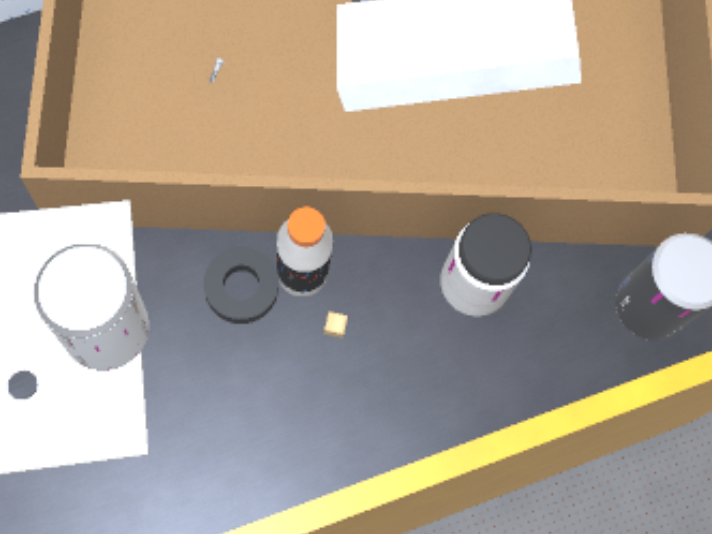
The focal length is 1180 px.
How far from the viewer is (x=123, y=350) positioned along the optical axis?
868 millimetres

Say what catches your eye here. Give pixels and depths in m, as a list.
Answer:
- can (672, 286): 0.970 m
- jar (485, 264): 0.973 m

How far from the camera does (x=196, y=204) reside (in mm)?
1019

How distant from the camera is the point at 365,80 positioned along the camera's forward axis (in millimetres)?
1002

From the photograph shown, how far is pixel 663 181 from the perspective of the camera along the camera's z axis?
1125 mm

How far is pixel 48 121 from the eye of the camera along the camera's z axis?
1.009m

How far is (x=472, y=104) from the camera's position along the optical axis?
3.723 ft

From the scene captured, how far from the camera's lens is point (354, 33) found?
1031 millimetres
